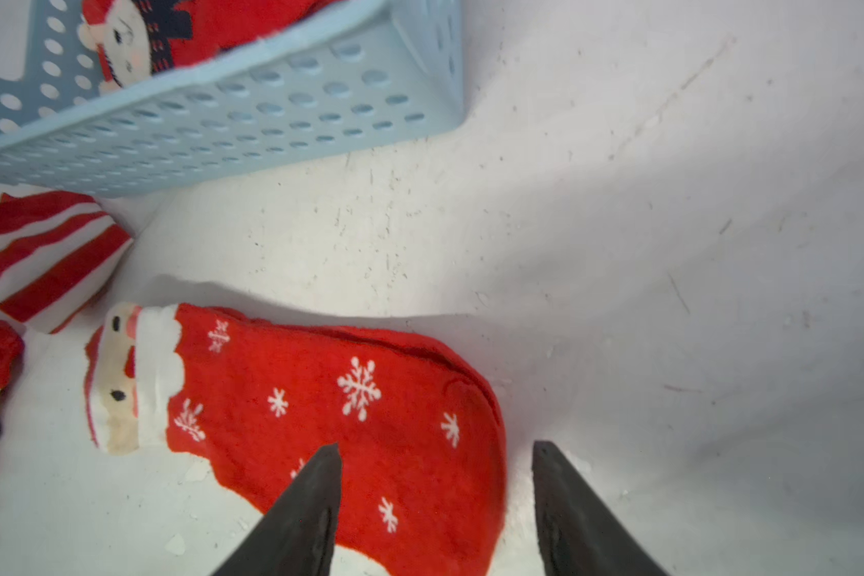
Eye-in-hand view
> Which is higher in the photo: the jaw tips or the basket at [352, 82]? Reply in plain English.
In the photo, the basket at [352, 82] appears higher than the jaw tips.
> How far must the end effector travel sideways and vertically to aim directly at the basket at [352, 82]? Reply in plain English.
Depth aside, aligning with the basket needs a move of 28mm left and 88mm up.
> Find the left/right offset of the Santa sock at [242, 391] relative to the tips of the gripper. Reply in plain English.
Lining my fingers up with the Santa sock at [242, 391] takes a sideways move of 97mm left.
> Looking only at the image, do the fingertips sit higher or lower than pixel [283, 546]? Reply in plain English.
In the image, the fingertips appear higher than pixel [283, 546].
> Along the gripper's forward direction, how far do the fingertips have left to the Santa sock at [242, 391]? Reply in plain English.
Along the gripper's pointing direction, the Santa sock at [242, 391] lies ahead of the fingertips by 66mm.
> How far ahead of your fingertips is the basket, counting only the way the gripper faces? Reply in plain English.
To be level with the basket, the gripper must still advance 64mm.
